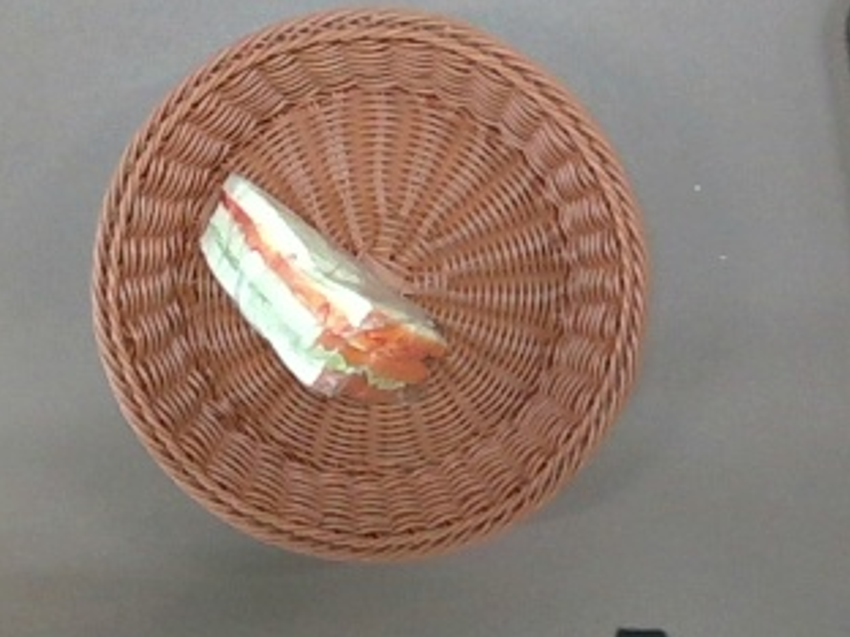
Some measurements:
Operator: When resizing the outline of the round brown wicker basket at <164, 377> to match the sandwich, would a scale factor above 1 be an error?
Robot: yes
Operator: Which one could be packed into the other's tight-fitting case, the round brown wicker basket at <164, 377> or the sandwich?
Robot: the sandwich
